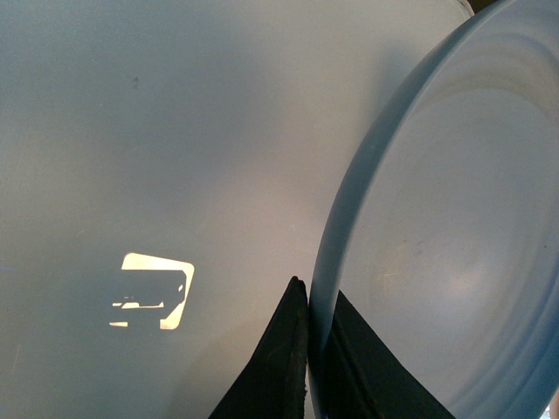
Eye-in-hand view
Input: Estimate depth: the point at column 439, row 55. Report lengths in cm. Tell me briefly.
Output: Roughly 8.6cm from the viewpoint.
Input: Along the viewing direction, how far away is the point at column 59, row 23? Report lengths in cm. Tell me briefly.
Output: Looks like 29.6cm.
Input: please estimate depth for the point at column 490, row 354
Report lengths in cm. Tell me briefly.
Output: About 18.2cm.
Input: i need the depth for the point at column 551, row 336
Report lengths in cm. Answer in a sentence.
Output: It's 19.7cm away.
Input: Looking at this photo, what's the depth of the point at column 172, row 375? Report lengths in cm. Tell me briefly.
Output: Approximately 35.9cm.
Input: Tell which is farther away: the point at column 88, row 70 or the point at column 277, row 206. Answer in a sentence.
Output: The point at column 277, row 206 is the more distant one.
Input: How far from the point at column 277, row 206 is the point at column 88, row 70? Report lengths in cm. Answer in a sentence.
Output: That's roughly 23.2cm.
